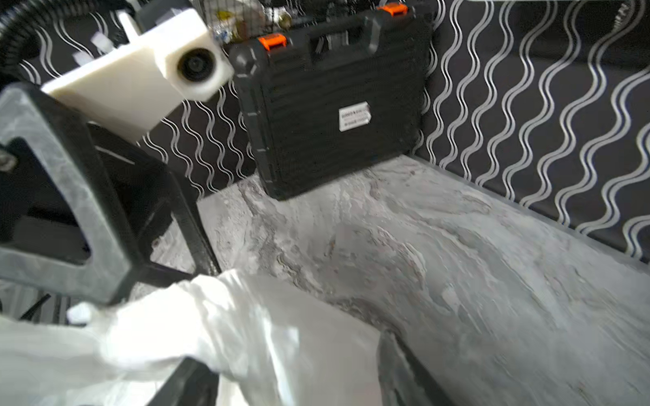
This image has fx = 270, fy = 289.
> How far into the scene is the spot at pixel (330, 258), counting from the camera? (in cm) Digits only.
45.7
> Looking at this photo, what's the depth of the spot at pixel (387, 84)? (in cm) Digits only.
52.0
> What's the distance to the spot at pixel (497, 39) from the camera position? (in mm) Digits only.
457
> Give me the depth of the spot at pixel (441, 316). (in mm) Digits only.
377
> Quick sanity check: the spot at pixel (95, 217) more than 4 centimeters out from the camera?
Yes.
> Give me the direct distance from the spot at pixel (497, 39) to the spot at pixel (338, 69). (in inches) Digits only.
10.1
